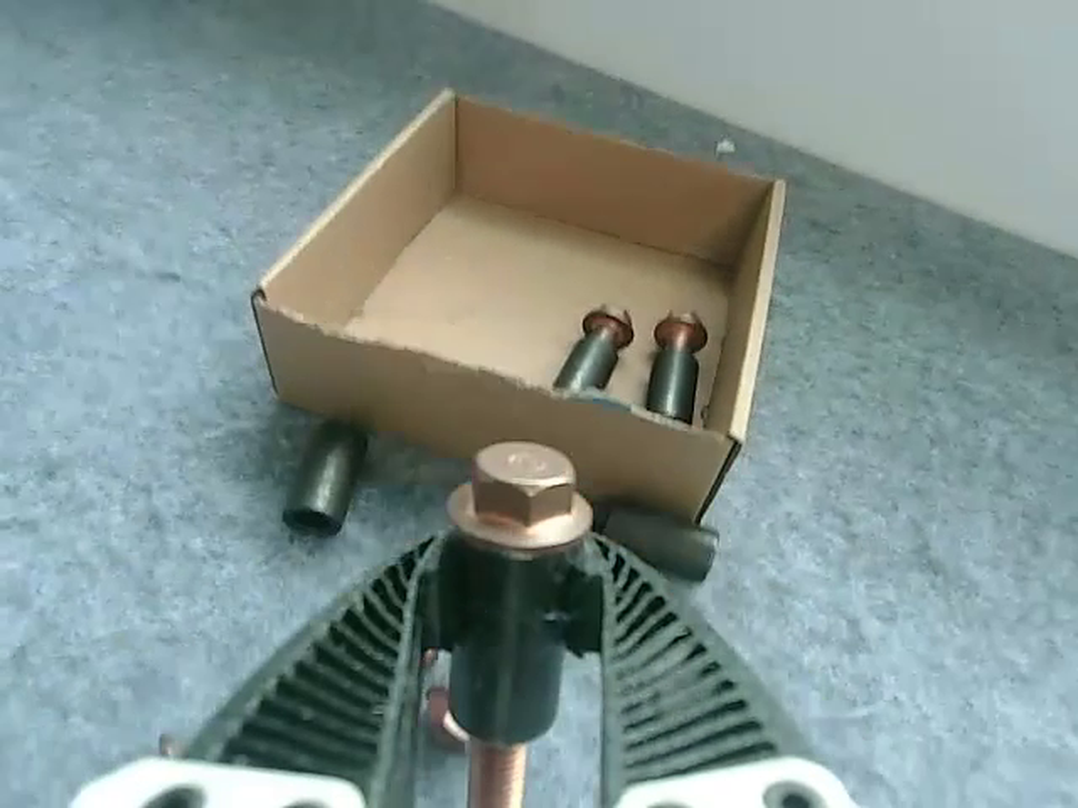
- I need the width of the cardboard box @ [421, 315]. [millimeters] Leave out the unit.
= 151
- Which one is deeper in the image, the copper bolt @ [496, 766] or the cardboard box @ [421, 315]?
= cardboard box
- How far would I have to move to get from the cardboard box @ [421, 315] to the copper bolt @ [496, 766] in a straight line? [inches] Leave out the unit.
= 8.4
